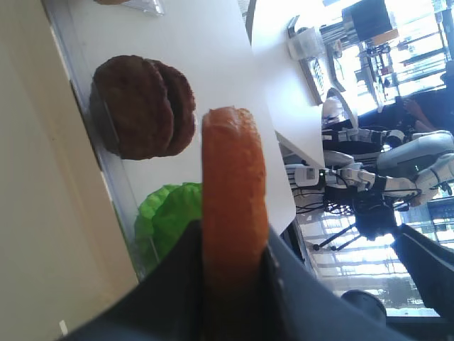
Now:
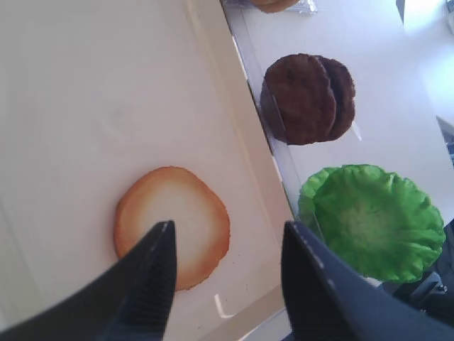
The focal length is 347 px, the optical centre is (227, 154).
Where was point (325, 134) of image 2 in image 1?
[162, 150]
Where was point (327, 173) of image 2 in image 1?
[167, 191]
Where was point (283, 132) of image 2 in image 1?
[116, 144]
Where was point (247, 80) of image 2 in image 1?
[69, 80]
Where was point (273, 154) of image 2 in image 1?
[102, 169]
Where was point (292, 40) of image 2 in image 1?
[135, 41]
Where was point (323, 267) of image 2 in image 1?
on the gripper
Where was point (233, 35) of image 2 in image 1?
[51, 25]
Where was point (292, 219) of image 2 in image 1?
[124, 247]
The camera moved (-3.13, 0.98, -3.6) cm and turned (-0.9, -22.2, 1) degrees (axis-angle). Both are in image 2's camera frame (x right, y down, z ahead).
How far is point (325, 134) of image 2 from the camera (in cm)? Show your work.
Match in image 1: (162, 150)
Lens distortion: small
Corrected for the turn = (162, 150) rotated by (0.9, 22.2, -1) degrees = (298, 144)
Shift in x = 298 − 325 = -27 px
Pixels from centre = 298 − 227 = 71 px
Depth = (focal length × move right − pixels from centre × move ahead) ÷ shift = (347 × (-3.13) − 71 × (-3.6)) ÷ (-27) = (-1086.11 − (-255.6)) ÷ (-27) = -830.51 ÷ (-27) = 30.8 cm
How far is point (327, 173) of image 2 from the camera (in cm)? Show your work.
Match in image 1: (167, 191)
Lens distortion: small
Corrected for the turn = (167, 191) rotated by (0.9, 22.2, -1) degrees = (304, 186)
Shift in x = 304 − 327 = -23 px
Pixels from centre = 304 − 227 = 77 px
Depth = (focal length × move right − pixels from centre × move ahead) ÷ shift = (347 × (-3.13) − 77 × (-3.6)) ÷ (-23) = (-1086.11 − (-277.2)) ÷ (-23) = -808.91 ÷ (-23) = 35.2 cm
